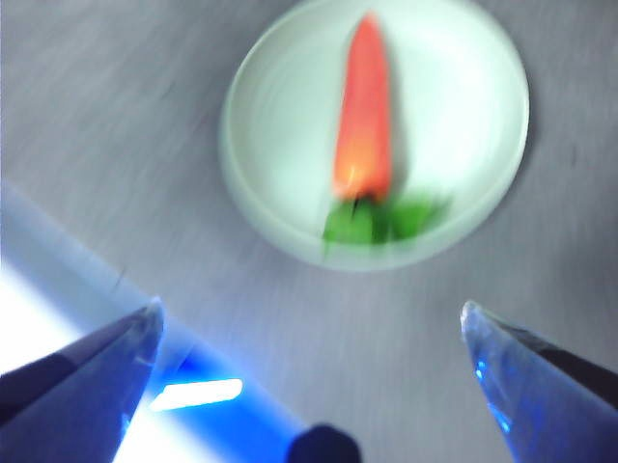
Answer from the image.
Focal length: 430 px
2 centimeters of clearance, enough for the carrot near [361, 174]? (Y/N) N
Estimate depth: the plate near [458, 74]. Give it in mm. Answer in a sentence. The plate near [458, 74] is at a depth of 299 millimeters.
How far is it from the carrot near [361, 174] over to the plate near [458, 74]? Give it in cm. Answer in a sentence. Taking depth into account, the carrot near [361, 174] and the plate near [458, 74] are 10.7 centimeters apart.
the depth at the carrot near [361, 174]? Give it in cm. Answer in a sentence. The distance between the lens and the carrot near [361, 174] is 26.4 centimeters.
